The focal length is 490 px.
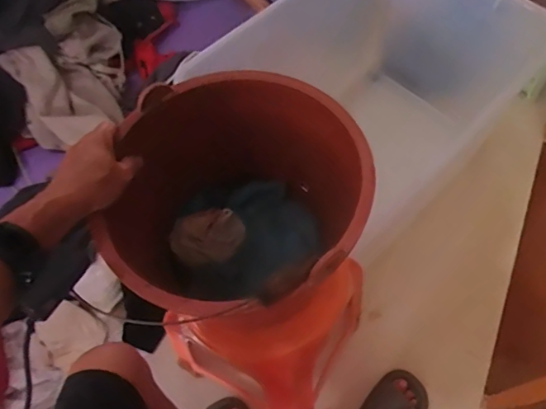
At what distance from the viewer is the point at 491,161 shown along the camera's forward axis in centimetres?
133.8

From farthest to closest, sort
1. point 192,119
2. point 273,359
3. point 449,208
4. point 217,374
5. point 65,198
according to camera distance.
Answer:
point 449,208
point 217,374
point 273,359
point 192,119
point 65,198

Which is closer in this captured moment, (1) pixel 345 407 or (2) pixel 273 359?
(2) pixel 273 359

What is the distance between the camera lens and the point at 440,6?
4.129ft

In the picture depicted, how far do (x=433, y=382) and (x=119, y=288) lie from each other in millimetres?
780

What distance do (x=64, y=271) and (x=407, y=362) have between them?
0.92 metres

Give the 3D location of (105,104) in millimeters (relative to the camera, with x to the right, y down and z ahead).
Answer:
(-504, -303, 1502)

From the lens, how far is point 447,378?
1.13 meters

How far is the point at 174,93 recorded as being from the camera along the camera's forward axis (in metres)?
0.64

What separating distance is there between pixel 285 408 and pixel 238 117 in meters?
0.56

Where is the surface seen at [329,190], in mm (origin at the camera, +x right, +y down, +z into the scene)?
(95, -23, 806)

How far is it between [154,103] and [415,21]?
0.95 m

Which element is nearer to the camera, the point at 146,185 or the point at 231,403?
the point at 146,185

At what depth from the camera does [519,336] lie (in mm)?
1128

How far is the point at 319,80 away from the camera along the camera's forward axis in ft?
4.50

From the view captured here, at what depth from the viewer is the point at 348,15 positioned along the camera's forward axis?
4.186 ft

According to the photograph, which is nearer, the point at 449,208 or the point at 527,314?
the point at 527,314

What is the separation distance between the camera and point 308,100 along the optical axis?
2.406ft

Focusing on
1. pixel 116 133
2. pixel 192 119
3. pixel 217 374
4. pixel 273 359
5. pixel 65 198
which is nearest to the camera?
pixel 65 198

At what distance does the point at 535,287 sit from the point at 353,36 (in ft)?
2.69

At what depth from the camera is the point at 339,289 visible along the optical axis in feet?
2.45

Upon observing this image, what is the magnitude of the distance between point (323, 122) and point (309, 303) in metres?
0.28

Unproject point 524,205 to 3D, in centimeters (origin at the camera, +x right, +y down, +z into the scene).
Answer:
(69.1, 0.3, 129.7)
